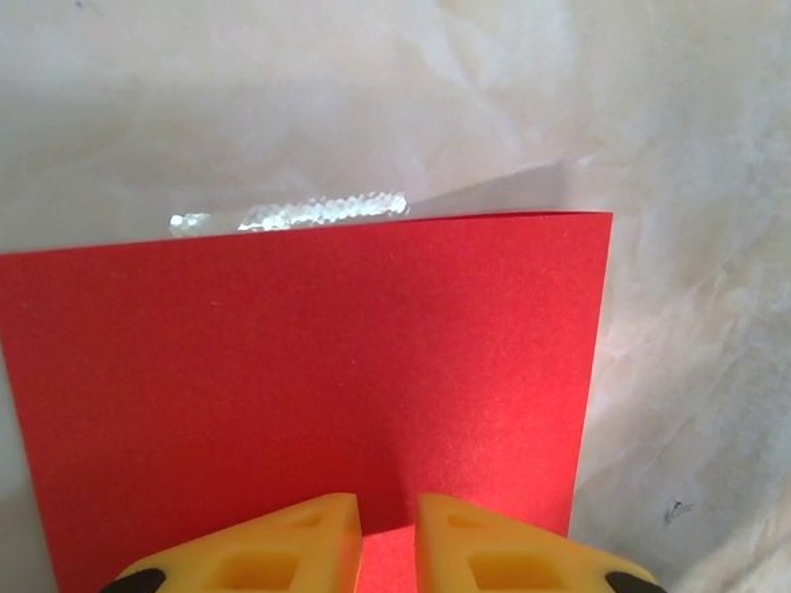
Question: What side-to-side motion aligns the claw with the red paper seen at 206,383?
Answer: Left: 1.0 in

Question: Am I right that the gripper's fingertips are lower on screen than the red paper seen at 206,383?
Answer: Yes

